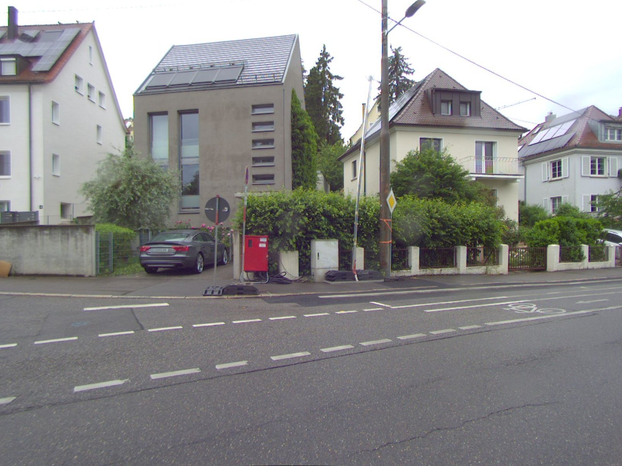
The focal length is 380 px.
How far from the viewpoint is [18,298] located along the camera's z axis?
7403 mm

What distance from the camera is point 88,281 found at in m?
9.74

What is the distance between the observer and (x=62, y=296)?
780 cm

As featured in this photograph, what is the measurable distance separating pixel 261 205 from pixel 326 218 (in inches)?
80.9

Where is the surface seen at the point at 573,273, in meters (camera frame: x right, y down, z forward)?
(10.44, 1.57, 15.76)

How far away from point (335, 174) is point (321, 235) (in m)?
29.1

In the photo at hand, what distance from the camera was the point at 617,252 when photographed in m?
20.8

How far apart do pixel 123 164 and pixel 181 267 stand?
4.43 m

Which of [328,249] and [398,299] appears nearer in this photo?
[398,299]

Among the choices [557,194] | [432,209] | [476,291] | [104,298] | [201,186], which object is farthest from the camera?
[557,194]

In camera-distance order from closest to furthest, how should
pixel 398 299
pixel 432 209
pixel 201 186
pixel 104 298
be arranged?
pixel 104 298 → pixel 398 299 → pixel 432 209 → pixel 201 186

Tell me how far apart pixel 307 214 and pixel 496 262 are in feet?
29.1

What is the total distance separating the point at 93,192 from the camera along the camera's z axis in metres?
14.4

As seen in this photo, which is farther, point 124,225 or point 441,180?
point 441,180

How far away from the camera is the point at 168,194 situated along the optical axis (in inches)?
612

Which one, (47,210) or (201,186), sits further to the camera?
(47,210)

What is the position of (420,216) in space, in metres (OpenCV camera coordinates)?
(3.86, -0.55, 13.81)

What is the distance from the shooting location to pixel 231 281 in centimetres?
889

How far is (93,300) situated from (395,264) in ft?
30.9

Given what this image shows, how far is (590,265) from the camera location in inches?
743

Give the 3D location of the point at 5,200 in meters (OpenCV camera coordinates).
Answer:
(-17.84, -1.83, 21.49)

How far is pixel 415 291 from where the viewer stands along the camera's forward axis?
1013cm

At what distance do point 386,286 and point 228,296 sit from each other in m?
4.25
